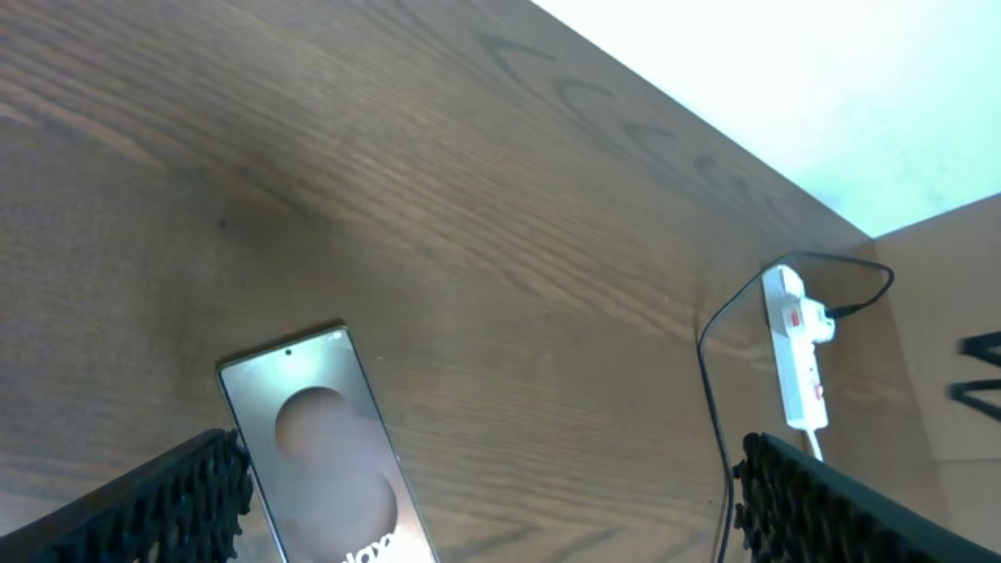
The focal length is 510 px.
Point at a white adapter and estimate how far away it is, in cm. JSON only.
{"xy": [801, 326], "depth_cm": 60.4}
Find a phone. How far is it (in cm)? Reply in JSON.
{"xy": [341, 510], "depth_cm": 28.9}
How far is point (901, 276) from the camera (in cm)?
93.5
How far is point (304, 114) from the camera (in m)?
0.358
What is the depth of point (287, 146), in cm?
34.4
